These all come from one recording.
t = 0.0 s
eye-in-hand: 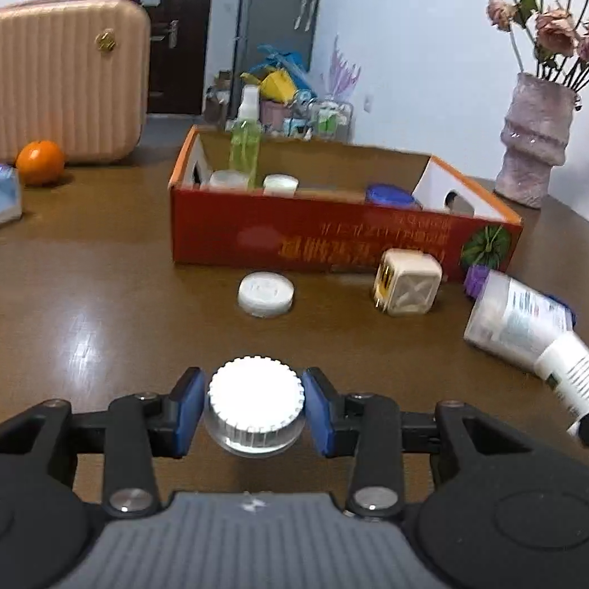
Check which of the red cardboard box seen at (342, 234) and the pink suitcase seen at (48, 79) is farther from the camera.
The pink suitcase sits farther back.

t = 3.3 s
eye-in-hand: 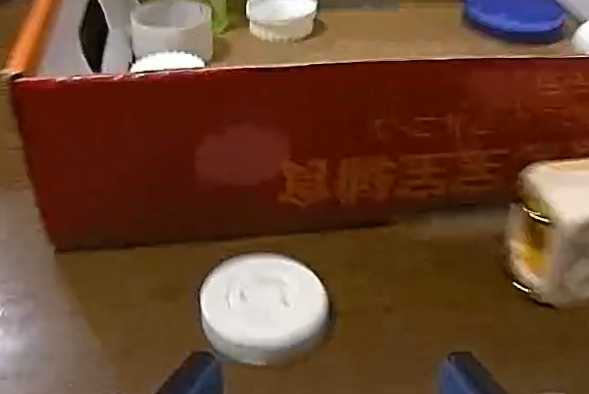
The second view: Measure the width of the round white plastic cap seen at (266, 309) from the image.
roughly 4.2 centimeters

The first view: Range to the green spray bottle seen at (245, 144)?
The depth is 47.5 centimeters.

